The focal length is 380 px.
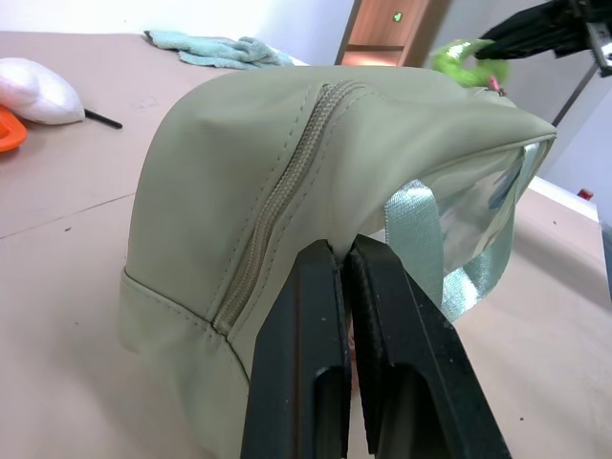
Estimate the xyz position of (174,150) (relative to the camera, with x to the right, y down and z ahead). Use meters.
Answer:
(-0.047, -0.028, 0.136)

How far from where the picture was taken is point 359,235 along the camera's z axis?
0.098m

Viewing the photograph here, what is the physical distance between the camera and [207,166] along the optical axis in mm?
131

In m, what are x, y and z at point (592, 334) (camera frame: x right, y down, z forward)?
(0.260, 0.096, 0.337)

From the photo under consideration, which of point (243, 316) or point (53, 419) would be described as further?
point (53, 419)

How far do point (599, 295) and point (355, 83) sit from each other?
1.406 feet

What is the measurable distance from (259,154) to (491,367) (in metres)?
0.241

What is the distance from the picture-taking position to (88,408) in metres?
0.173

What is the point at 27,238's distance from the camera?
0.242 m

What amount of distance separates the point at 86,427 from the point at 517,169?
230 mm

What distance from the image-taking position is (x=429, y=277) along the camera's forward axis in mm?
126

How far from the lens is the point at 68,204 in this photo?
27.7cm

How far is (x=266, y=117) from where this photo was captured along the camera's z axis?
119mm

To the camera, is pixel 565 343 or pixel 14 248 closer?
pixel 14 248

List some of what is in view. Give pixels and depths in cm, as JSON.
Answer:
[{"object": "zipper", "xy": [287, 182], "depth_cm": 11.5}]

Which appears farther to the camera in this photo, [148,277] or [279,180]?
[148,277]

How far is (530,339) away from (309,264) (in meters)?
0.302

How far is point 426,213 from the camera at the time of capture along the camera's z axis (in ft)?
0.382
